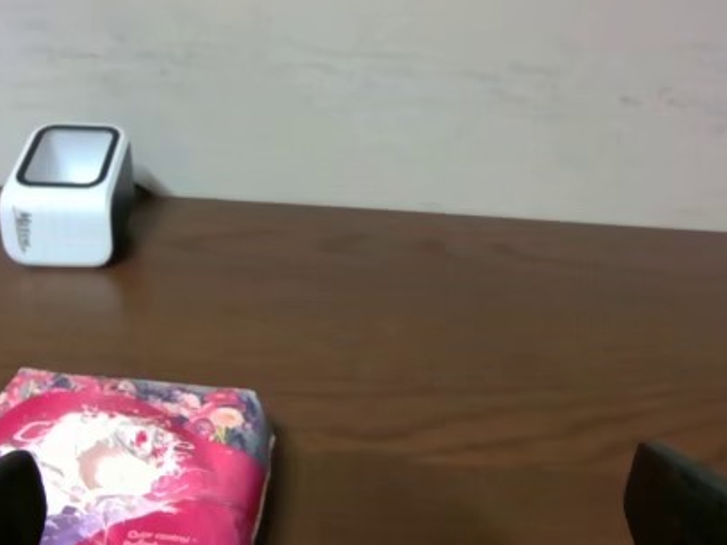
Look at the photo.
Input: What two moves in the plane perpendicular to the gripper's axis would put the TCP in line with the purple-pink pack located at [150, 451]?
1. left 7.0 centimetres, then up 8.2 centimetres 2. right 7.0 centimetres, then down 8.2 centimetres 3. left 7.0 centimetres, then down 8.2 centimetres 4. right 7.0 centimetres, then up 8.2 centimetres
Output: 3
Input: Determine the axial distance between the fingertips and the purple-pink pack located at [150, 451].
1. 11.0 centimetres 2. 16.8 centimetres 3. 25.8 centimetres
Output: 1
